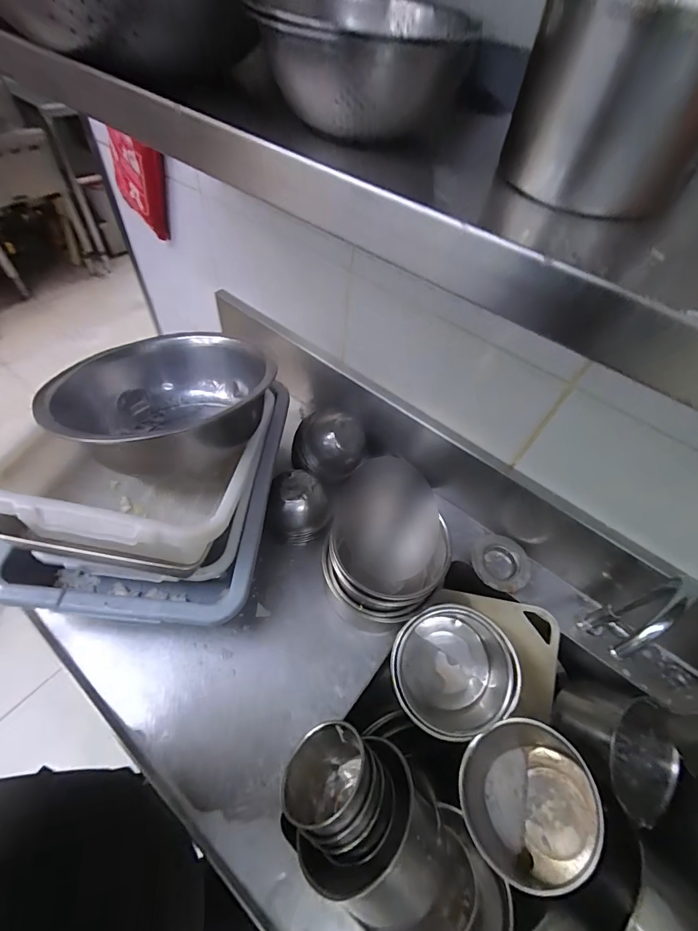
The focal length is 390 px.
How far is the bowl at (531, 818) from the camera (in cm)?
54.4
